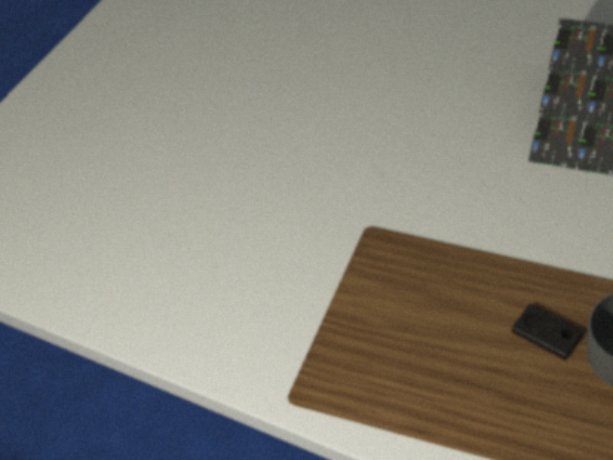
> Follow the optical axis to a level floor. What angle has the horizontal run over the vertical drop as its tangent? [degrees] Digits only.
41
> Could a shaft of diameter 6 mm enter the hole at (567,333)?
Yes.
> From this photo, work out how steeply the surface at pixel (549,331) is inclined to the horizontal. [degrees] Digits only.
1
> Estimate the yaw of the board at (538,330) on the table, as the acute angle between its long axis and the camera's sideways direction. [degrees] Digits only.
38
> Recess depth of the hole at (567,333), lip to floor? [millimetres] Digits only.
9
